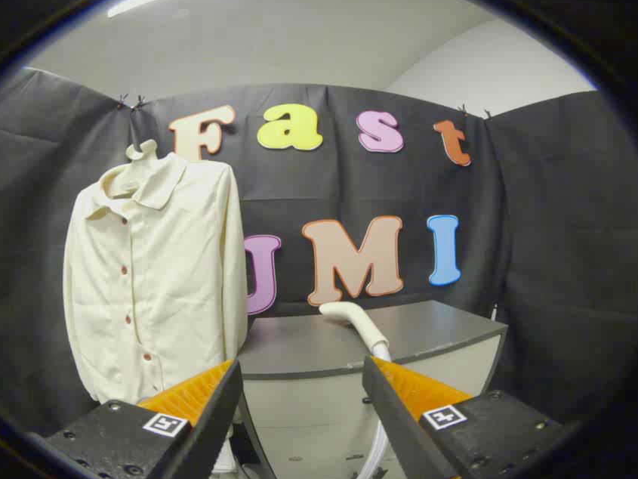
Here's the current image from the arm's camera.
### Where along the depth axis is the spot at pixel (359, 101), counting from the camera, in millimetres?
approx. 892 mm

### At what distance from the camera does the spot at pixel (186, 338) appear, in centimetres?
approx. 32.9 cm

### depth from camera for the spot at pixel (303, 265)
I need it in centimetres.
approx. 80.4 cm

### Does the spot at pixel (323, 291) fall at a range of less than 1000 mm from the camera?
yes

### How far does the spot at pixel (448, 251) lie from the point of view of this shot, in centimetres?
approx. 86.0 cm

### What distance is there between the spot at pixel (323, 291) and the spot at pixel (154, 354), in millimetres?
approx. 584 mm

